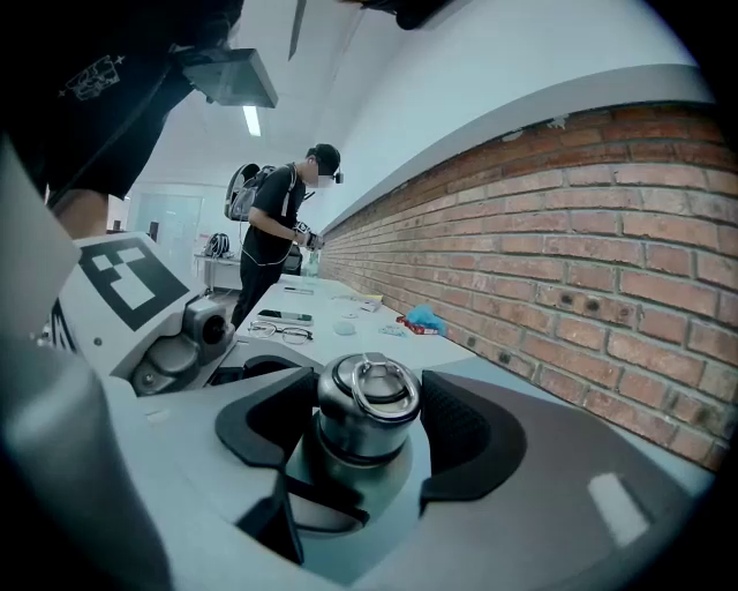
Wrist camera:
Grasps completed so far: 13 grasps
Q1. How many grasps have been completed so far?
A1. 13 grasps

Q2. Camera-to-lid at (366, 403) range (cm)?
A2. 5.9 cm.

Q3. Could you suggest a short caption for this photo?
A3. Gripper around a metal bottle

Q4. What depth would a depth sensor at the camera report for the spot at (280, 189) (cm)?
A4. 76.6 cm.

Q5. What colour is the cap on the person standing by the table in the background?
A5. The cap is black.

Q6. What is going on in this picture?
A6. A gripper's dark jaws surround a metal bottle with a ring on top, on a table beside a wall, while someone wearing a backpack stands farther along.

